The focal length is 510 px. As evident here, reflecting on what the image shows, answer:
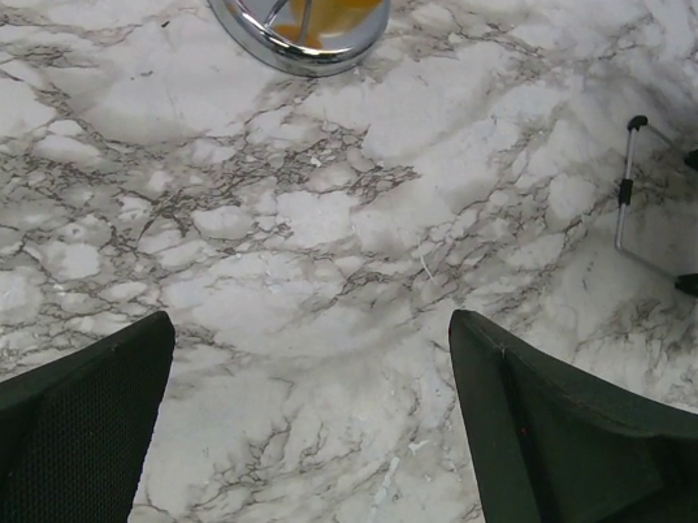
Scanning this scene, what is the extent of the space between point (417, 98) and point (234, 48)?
0.505 feet

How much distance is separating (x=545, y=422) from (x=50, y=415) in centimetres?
8.2

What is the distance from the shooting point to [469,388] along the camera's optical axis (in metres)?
0.131

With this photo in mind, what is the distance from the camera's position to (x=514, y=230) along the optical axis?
451 mm

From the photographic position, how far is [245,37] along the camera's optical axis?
1.155 feet

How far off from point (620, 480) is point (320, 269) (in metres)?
0.305

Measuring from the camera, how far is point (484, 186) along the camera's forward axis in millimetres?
442

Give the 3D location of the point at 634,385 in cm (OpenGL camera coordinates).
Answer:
(27.6, -12.0, -49.6)

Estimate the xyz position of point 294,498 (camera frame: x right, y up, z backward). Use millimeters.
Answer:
(-36, -156, -334)

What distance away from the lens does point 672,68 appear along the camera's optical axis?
597 millimetres

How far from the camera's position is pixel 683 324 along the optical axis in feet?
1.775

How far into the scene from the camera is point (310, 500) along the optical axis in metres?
0.338

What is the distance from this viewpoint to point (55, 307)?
28.6cm

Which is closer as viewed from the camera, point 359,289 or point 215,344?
point 215,344

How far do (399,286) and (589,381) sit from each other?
0.299m

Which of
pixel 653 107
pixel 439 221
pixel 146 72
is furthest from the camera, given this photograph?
pixel 653 107

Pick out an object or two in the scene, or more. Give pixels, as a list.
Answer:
- wire stand [681, 214]

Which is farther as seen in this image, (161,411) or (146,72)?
(146,72)
